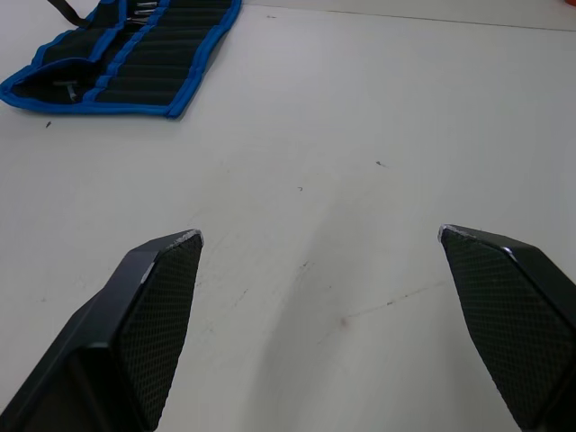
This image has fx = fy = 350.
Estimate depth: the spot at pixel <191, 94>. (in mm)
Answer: I'd estimate 252 millimeters.
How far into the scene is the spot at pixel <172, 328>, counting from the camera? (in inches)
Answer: About 3.0 inches from the camera.
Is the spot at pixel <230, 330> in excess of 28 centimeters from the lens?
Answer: no
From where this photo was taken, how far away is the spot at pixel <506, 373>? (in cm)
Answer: Depth: 7.1 centimeters.
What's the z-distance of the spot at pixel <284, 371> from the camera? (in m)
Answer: Depth: 0.133 meters.
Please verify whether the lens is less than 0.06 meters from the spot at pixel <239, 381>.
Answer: no
